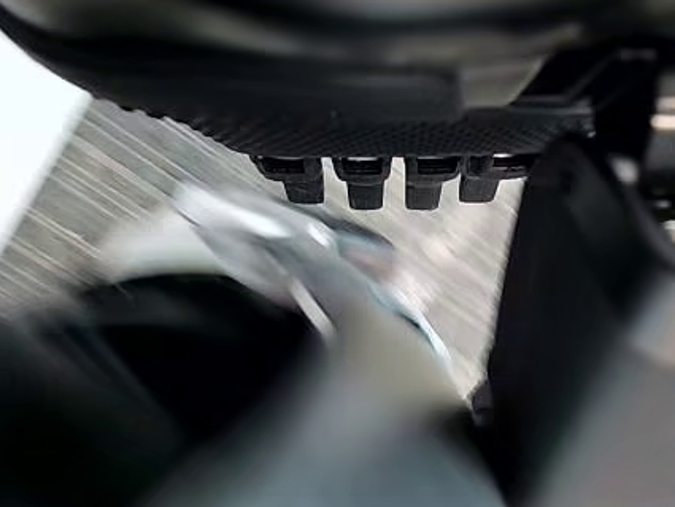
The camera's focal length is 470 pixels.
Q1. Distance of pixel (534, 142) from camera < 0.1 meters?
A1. yes

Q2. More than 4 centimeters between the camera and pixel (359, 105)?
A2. yes

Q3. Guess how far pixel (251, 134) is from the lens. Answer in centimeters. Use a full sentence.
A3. The range from the camera to pixel (251, 134) is 7.2 centimeters.

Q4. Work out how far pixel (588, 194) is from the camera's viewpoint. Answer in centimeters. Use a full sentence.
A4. The depth of pixel (588, 194) is 4.9 centimeters.

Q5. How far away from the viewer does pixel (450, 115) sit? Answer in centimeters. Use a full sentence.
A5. In camera coordinates, pixel (450, 115) has a depth of 6.0 centimeters.

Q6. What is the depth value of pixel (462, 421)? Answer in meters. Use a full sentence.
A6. From the viewpoint of this photo, pixel (462, 421) is 0.092 meters away.

